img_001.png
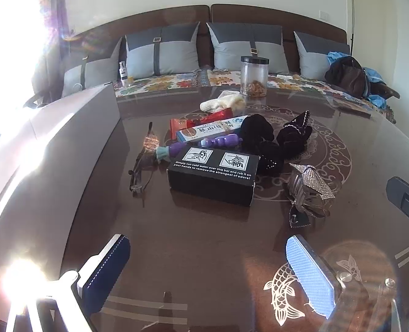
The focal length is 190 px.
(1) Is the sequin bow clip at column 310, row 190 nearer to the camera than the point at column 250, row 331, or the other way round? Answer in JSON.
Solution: {"result": "point at column 250, row 331"}
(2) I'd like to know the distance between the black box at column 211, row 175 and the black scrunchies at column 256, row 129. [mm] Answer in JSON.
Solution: {"result_mm": 123}
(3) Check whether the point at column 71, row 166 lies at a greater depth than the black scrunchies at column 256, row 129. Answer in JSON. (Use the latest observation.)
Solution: {"result": false}
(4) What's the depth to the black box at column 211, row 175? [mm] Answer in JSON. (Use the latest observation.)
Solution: {"result_mm": 203}
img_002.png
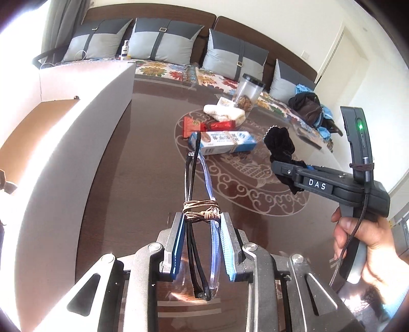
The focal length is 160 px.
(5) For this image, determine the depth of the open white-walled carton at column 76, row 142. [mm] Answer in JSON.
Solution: {"result_mm": 109}
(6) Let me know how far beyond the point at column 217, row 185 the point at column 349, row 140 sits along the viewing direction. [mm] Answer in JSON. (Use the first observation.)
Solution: {"result_mm": 127}
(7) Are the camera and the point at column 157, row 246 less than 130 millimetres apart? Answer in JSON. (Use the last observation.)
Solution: {"result": true}
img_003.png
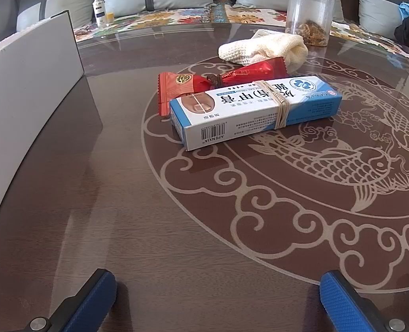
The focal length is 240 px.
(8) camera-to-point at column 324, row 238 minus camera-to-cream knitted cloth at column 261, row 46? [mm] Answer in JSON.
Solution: {"result_mm": -111}
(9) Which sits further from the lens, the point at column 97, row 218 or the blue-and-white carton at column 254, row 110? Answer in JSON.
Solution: {"result": "blue-and-white carton at column 254, row 110"}
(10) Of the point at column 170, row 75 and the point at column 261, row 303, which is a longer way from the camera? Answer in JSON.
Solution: {"result": "point at column 170, row 75"}
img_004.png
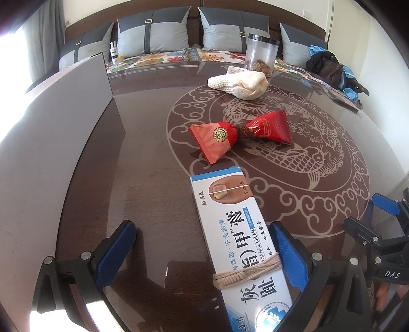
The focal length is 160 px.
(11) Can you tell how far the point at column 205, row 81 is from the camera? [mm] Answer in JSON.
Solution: {"result_mm": 284}
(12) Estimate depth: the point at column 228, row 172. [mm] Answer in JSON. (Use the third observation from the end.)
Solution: {"result_mm": 268}
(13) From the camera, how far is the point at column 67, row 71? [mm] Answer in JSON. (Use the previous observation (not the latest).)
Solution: {"result_mm": 255}
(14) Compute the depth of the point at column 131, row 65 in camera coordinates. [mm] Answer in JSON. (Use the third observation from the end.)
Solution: {"result_mm": 233}
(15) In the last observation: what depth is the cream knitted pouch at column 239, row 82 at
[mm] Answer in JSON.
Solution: {"result_mm": 205}
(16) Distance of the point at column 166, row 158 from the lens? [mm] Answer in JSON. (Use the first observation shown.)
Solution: {"result_mm": 290}
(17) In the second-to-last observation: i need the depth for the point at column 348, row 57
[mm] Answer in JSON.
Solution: {"result_mm": 336}
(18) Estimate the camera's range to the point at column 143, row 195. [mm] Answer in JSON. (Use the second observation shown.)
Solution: {"result_mm": 192}
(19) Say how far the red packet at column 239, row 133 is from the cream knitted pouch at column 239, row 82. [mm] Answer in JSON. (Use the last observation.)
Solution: {"result_mm": 114}
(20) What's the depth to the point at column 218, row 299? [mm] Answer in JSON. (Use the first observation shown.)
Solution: {"result_mm": 130}
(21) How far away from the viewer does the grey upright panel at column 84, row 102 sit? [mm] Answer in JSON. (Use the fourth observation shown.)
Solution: {"result_mm": 155}
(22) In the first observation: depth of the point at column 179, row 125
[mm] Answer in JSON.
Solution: {"result_mm": 330}
